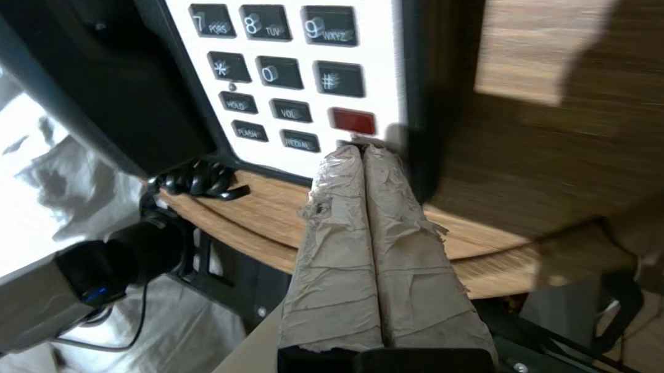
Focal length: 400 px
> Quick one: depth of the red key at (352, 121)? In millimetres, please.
Roughly 122 mm.
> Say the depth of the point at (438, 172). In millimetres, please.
Roughly 138 mm.
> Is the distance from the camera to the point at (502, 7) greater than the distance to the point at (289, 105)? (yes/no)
No.
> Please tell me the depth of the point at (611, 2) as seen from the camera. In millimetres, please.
Roughly 95 mm.
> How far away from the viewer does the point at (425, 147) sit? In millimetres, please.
Roughly 122 mm.
